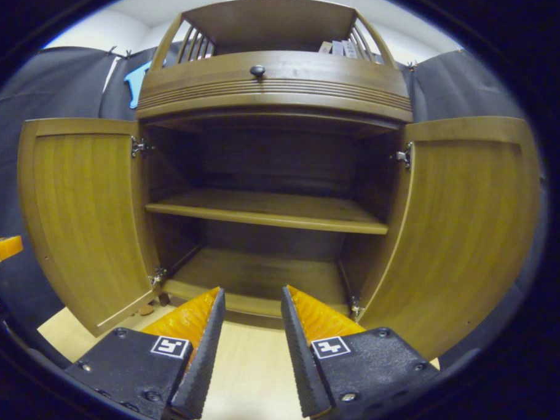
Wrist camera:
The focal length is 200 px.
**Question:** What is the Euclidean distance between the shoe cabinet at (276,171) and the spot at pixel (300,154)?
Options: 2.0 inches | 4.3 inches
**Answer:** 4.3 inches

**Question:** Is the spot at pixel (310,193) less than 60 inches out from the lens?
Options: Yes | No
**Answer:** Yes

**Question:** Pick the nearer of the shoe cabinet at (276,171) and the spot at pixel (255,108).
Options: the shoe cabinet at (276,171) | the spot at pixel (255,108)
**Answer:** the spot at pixel (255,108)

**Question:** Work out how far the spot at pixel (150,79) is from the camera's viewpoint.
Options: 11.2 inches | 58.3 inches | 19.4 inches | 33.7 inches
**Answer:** 11.2 inches

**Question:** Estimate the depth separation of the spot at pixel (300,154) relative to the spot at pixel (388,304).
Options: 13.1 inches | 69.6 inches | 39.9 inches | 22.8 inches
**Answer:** 13.1 inches

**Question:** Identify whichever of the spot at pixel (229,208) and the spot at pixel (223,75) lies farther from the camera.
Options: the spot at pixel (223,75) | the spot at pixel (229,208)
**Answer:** the spot at pixel (229,208)

